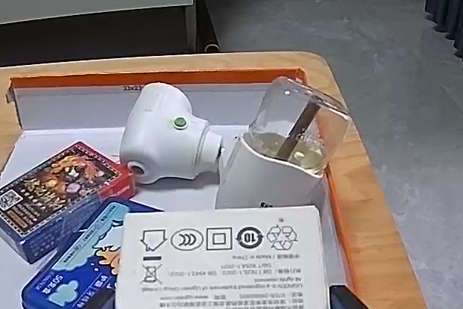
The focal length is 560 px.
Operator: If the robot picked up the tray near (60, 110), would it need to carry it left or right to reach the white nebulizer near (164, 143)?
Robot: right
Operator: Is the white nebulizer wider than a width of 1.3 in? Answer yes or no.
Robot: yes
